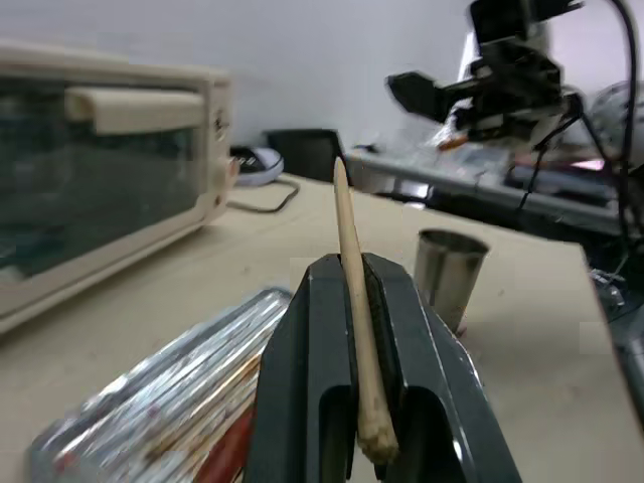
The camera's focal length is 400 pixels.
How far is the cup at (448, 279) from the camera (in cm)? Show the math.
Actual size ≈ 5.1 cm
Endpoints: (414, 266), (472, 289)
Size in pixels = √((472 − 414)² + (289 − 266)²) = 62 px
Distance from the camera = focal length × actual size ÷ size in pixels = 400 × 5.1 ÷ 62 = 32.9 cm
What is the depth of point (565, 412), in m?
0.27
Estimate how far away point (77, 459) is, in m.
0.20
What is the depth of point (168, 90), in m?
0.35
